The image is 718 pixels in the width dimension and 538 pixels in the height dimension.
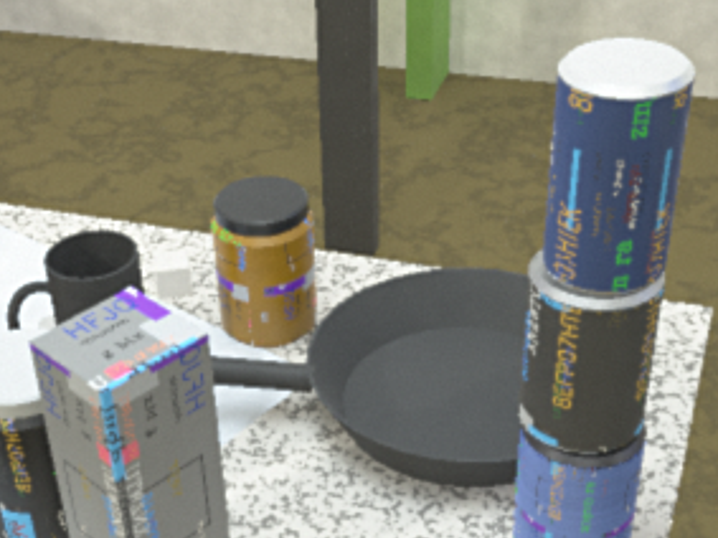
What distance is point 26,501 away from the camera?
0.819m

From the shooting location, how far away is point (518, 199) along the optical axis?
9.115 ft

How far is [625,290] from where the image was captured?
706mm

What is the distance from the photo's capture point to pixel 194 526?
772 mm

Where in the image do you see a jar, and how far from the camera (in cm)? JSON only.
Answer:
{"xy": [265, 260], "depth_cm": 99.6}

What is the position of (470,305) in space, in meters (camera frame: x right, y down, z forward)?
(0.090, 0.031, 1.061)

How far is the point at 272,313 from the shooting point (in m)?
1.024

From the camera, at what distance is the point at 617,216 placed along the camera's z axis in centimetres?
68.1

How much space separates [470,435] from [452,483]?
56 mm

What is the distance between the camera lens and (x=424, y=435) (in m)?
0.948

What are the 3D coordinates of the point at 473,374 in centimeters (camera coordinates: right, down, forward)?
(8.8, 8.3, 100.9)

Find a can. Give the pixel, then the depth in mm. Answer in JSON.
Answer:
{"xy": [587, 364], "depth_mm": 729}

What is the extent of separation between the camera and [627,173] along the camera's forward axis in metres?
0.667
